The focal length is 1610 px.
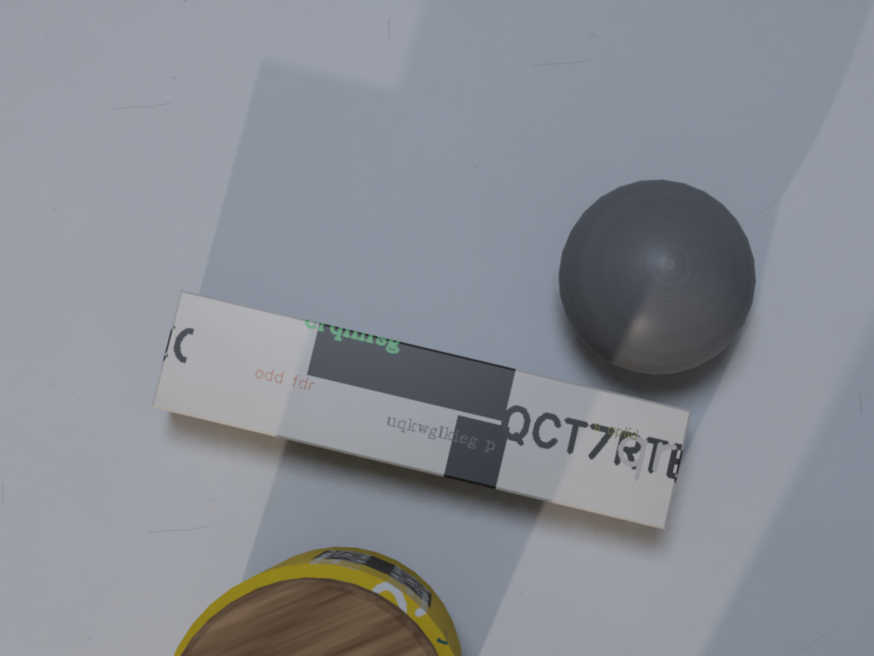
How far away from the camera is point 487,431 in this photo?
54.2 cm

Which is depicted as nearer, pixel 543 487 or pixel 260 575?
pixel 260 575

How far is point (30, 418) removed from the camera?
0.579 meters

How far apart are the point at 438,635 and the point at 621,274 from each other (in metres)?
0.138

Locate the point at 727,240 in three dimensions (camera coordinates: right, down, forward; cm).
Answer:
(9.5, -2.8, 52.5)

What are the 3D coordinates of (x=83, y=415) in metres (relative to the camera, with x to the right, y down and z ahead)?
(-0.128, 0.031, 0.579)

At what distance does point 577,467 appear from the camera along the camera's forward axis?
54.0 cm

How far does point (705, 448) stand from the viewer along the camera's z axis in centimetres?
57.7

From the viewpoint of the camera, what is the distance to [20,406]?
0.579 meters

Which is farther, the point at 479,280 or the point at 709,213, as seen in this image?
the point at 479,280

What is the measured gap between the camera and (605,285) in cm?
52.3

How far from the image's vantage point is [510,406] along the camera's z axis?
1.779 ft

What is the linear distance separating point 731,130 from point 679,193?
0.227ft

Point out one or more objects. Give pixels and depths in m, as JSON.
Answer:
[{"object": "box", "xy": [422, 409], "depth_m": 0.542}]

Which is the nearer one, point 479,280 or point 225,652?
point 225,652

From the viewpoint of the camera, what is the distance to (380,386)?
543 mm

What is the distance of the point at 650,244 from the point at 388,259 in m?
0.109
